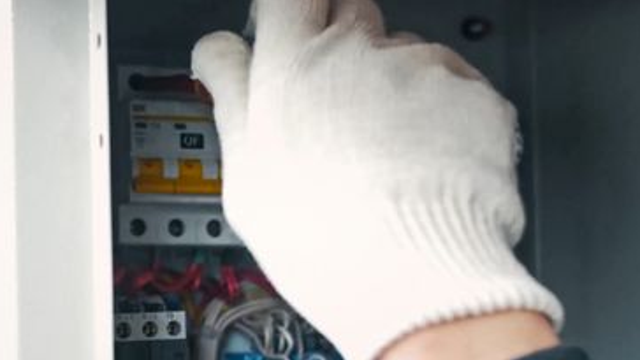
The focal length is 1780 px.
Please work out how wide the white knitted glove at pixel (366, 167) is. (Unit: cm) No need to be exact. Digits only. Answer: 12
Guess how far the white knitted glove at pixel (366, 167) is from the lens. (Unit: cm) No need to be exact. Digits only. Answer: 73
